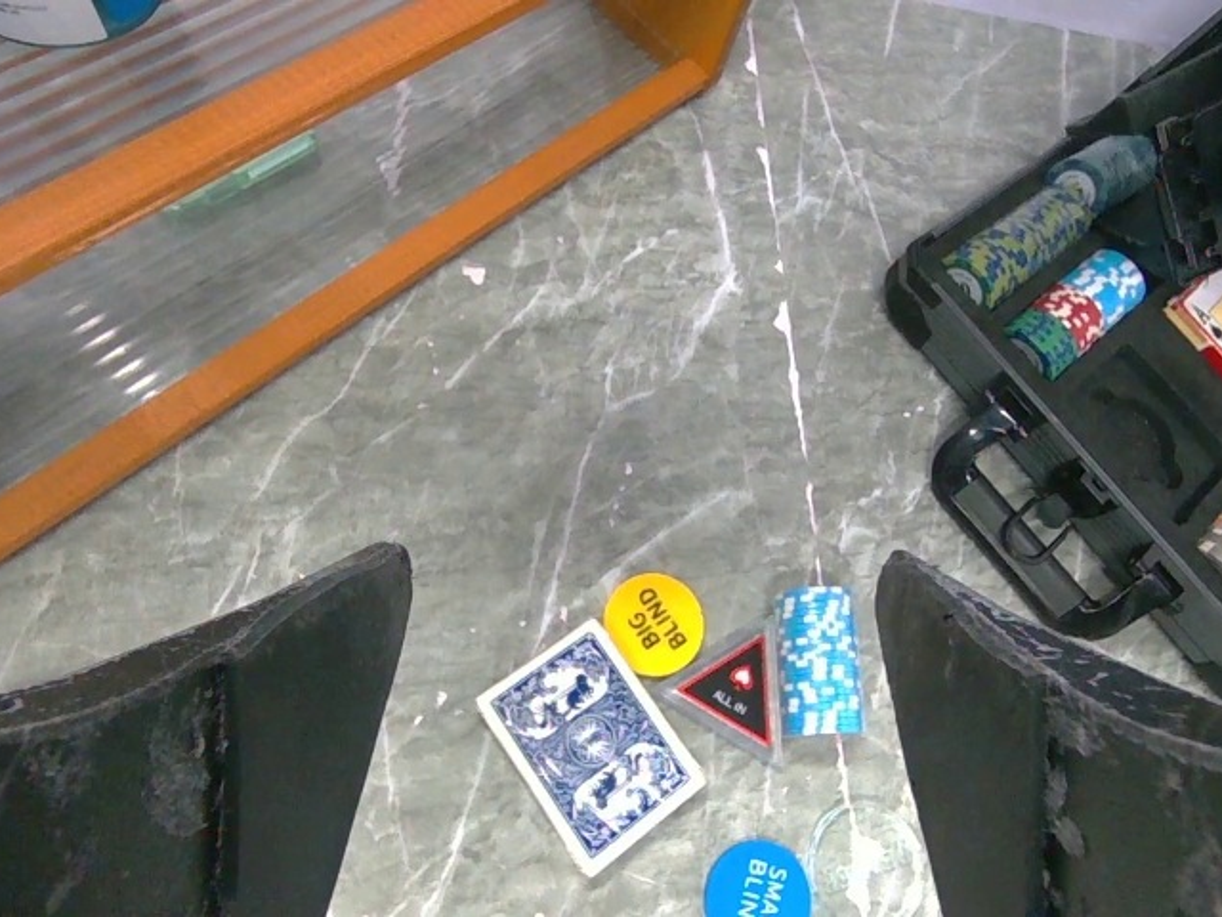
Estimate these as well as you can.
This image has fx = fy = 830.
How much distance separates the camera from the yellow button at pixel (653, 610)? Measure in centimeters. Approximately 40.4 cm.
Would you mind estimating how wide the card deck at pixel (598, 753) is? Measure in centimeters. Probably around 6.4 cm.
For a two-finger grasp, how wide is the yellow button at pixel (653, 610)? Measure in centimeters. roughly 4.5 cm
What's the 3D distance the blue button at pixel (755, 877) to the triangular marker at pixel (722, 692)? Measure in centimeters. The distance is about 8.3 cm.
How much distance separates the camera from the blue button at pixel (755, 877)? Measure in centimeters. 37.5 cm or so.
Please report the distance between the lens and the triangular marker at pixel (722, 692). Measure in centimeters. Estimated at 39.6 cm.
